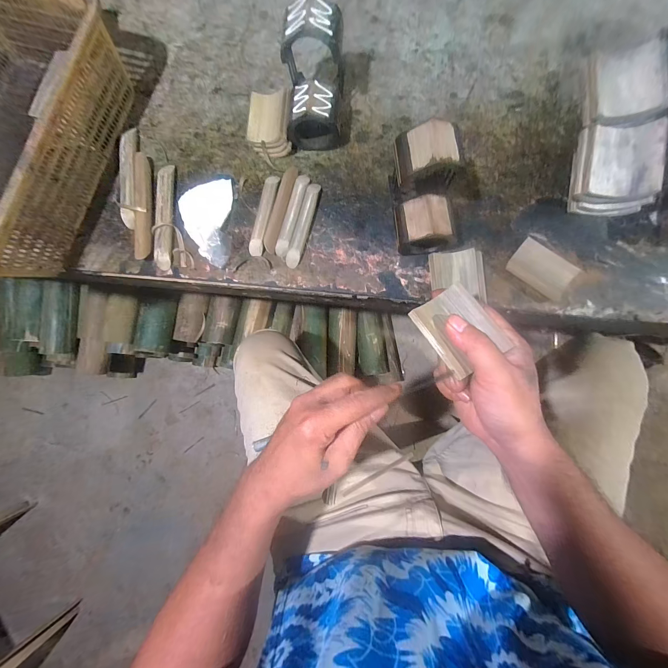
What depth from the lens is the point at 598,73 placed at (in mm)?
364

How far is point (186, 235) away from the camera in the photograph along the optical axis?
42.2 cm

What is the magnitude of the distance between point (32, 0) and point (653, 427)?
145.4 centimetres

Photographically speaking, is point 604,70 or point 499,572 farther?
point 604,70

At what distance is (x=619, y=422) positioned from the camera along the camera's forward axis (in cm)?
39.2

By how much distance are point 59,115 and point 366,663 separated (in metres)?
0.616

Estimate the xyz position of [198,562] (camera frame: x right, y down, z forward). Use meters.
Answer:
(-0.125, 0.211, 0.276)

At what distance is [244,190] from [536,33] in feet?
1.504

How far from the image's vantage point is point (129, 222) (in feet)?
1.409

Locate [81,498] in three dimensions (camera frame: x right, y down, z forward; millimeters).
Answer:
(-818, 531, 968)

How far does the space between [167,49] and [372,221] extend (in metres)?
0.438

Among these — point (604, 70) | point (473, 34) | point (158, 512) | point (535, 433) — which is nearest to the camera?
point (535, 433)

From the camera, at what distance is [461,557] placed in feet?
0.989

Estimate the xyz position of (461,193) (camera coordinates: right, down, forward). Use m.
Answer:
(0.171, -0.188, 0.399)

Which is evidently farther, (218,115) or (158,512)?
(158,512)

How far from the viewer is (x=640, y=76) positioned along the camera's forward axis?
13.70 inches

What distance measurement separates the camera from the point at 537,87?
0.405 metres

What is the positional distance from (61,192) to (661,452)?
1.351 metres

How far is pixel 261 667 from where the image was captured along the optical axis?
22.9cm

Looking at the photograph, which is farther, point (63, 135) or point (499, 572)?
point (63, 135)

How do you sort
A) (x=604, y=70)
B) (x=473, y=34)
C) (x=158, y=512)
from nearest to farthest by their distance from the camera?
(x=604, y=70) → (x=473, y=34) → (x=158, y=512)

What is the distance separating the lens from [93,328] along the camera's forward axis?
2.564 feet

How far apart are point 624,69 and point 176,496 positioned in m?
1.354
